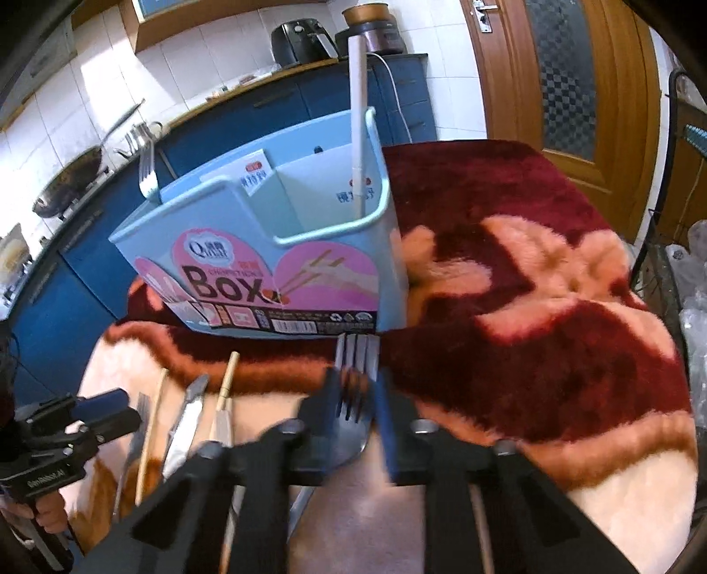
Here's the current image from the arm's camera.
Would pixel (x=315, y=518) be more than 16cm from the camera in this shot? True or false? false
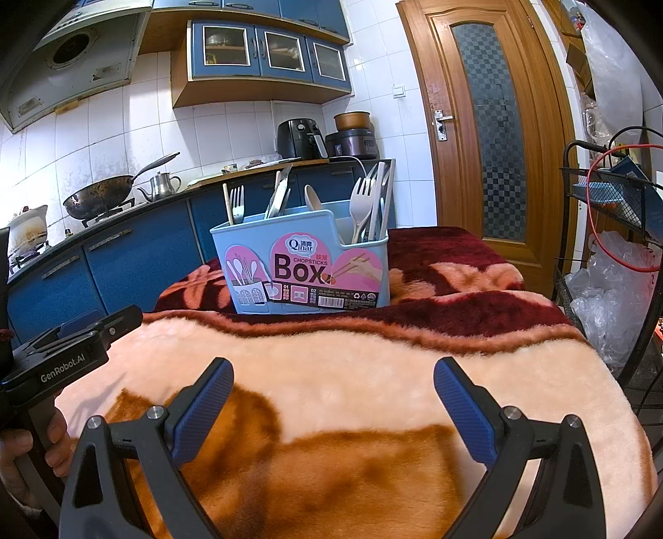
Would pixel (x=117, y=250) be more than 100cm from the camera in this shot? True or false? false
